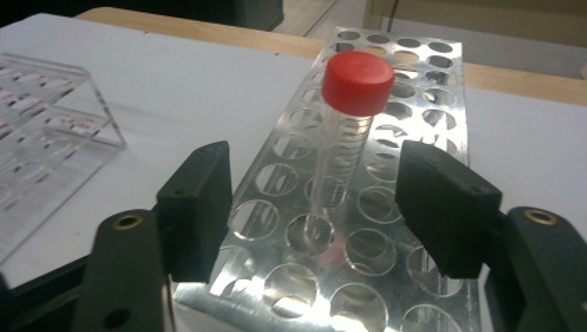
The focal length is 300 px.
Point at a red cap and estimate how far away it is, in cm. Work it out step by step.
Location: (359, 78)
Endpoints: (326, 73), (388, 93)
Span in pixels = sqrt((388 - 326)**2 + (93 - 73)**2) = 65 px
Real span ~ 1.9 cm
Depth = focal length * real span / span in pixels = 300 * 1.9 / 65 = 8.8 cm
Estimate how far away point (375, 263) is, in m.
0.111
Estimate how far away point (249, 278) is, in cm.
10.7
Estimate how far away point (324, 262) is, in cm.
11.1
